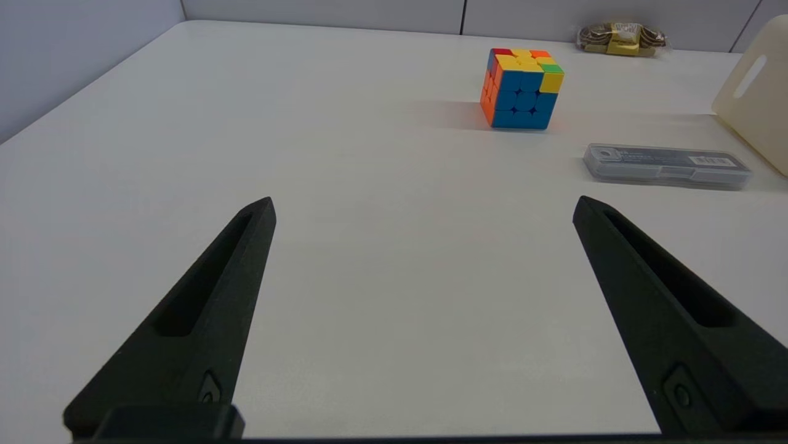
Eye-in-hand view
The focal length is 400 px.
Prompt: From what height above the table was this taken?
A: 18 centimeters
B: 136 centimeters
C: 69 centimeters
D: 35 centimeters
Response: A

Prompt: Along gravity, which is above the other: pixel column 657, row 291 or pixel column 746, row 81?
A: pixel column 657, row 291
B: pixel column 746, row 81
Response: A

